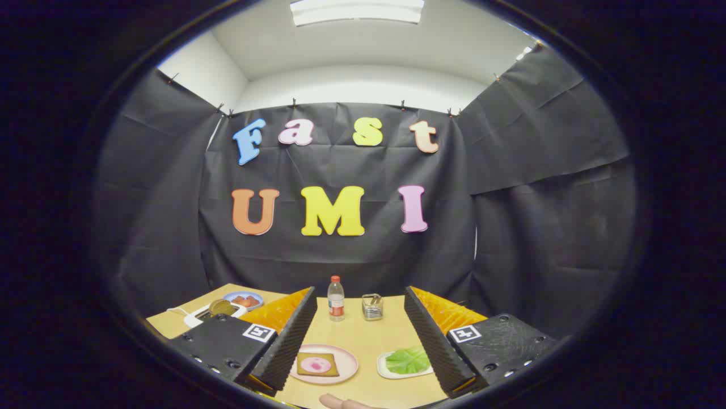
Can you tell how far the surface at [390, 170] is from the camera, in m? About 1.081 m
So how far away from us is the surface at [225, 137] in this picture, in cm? About 93.1 cm
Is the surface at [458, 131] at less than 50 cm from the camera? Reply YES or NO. NO
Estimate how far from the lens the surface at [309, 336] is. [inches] About 17.6 in
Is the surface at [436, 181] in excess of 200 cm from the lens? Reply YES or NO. NO
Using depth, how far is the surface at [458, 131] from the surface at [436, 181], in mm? About 501 mm
